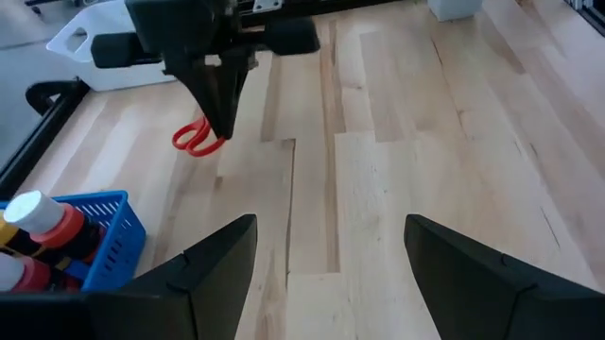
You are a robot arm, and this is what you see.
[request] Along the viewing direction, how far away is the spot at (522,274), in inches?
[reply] 2.5 in
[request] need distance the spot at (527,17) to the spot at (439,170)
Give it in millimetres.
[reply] 287 mm
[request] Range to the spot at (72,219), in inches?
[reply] 9.3 in
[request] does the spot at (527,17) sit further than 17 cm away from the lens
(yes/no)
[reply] yes
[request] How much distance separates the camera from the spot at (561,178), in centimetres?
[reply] 25.9 cm
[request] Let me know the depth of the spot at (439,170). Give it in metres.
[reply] 0.287 m
